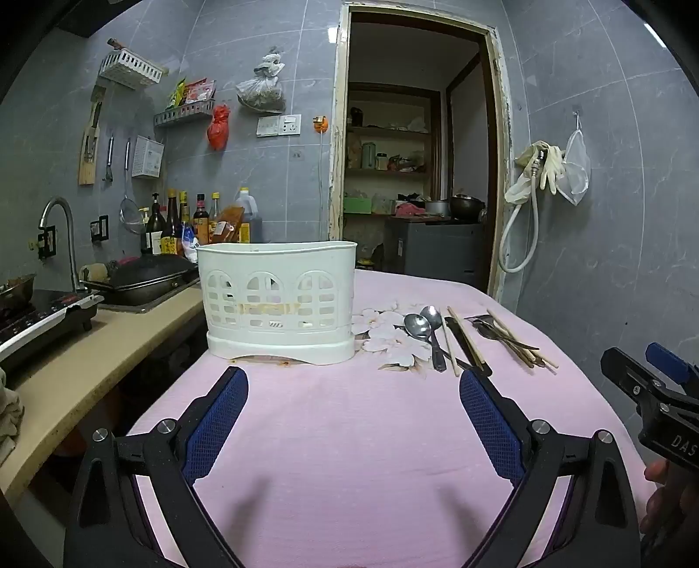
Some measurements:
Question: I want to know how far the spot at <456, 225> is from the spot at <378, 286>. (in cm) Leave out the unit.
Answer: 100.4

Question: Where in the image can you see any utensils? Write 'null' for anything that's not in the picture.
Answer: <430, 332>

Question: Can you tell if the spot at <554, 413> is more than 10 cm away from the camera? (yes/no)
Answer: yes

